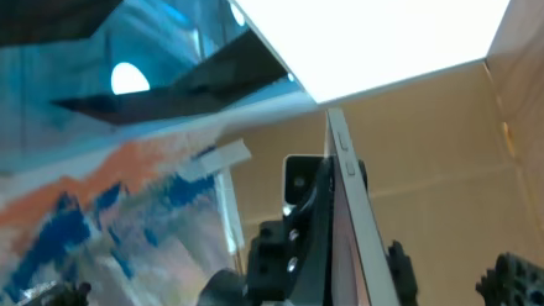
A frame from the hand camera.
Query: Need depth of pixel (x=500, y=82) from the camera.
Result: Measured from the camera, pixel (x=500, y=82) is 73.9cm away.
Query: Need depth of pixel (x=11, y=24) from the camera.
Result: Measured from the camera, pixel (x=11, y=24) is 55.3cm away.
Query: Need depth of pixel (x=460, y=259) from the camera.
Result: Measured from the camera, pixel (x=460, y=259) is 76.3cm away.
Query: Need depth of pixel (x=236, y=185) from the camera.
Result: Measured from the camera, pixel (x=236, y=185) is 93.8cm away.
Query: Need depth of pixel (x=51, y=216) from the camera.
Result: Measured from the camera, pixel (x=51, y=216) is 111.0cm away.
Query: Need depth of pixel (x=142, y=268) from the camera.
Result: Measured from the camera, pixel (x=142, y=268) is 100.0cm away.
